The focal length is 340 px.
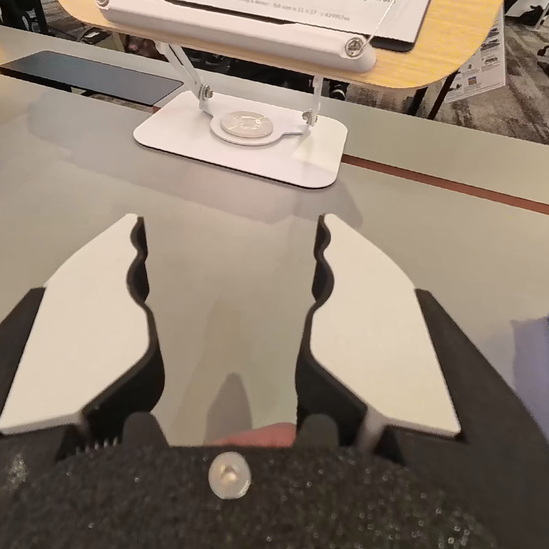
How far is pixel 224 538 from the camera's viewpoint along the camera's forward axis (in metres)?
0.047

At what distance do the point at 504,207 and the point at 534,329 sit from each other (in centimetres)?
15.0

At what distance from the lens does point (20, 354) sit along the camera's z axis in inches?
2.62

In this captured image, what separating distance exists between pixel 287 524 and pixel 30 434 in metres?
0.044

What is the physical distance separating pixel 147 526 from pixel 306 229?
0.261 metres

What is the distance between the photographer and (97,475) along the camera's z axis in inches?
1.95

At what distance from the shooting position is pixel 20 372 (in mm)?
64

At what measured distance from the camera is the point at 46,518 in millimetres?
45

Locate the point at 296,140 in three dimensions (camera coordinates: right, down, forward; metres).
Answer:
(0.022, -0.161, 0.386)

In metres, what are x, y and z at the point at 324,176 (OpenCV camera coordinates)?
(0.047, -0.104, 0.344)

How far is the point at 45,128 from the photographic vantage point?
1.086 ft

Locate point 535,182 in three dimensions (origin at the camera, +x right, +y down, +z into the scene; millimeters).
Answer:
(279, -107, 402)

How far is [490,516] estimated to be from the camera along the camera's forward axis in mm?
57

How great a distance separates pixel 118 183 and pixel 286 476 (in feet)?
0.996

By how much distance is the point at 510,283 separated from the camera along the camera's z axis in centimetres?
28.9

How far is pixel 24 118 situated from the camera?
0.338 meters
